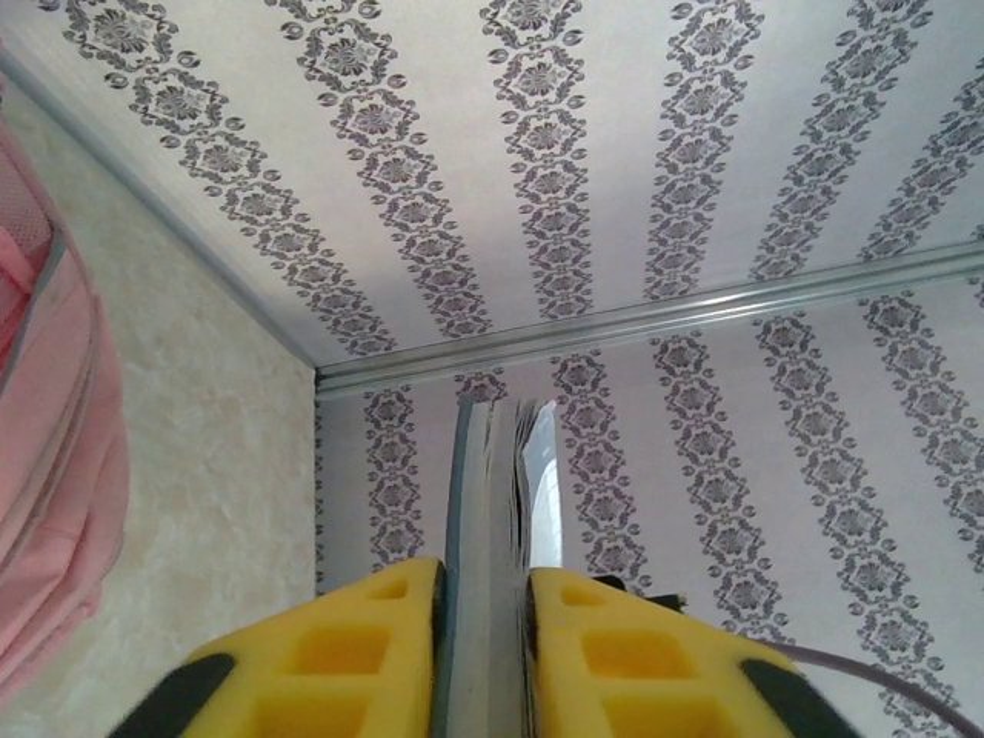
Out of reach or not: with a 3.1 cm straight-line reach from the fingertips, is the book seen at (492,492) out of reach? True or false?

False.

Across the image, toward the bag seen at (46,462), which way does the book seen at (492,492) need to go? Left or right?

Left.

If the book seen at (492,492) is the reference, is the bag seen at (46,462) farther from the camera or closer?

Farther.

